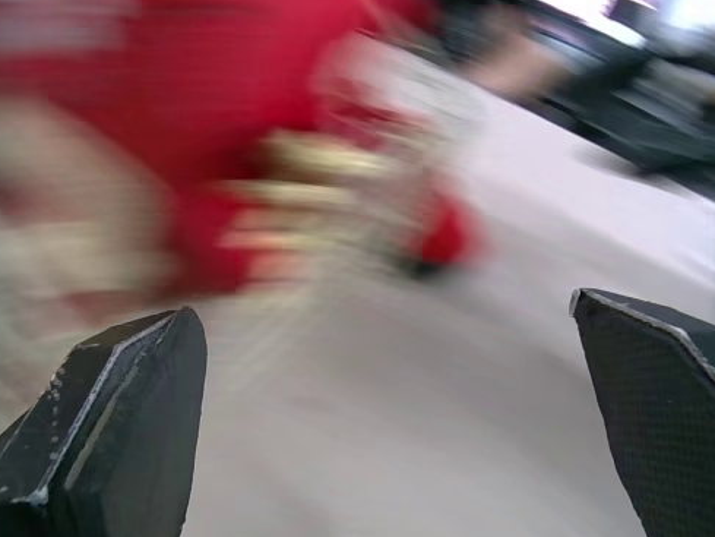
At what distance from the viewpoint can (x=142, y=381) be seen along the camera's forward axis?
6.8 centimetres

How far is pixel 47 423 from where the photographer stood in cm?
6.0

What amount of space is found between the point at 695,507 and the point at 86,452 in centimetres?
7.0

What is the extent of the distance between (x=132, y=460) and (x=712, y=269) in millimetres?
519

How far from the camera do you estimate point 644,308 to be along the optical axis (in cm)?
8.7

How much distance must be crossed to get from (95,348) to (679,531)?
76 millimetres

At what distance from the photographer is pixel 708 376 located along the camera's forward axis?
6.8cm

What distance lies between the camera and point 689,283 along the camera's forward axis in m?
0.45

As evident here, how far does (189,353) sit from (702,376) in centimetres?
7.0

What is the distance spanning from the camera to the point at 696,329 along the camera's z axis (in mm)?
75

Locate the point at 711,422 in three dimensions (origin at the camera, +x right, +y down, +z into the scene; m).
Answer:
(0.040, 0.017, 0.066)

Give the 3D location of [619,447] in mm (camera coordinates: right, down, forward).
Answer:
(40, 27, 88)

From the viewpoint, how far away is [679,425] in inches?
2.84

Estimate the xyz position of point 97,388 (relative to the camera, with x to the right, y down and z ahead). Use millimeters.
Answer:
(-29, 14, 64)

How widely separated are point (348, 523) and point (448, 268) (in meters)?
0.20

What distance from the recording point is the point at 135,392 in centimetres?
6.6

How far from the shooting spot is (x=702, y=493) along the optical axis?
6.8 cm
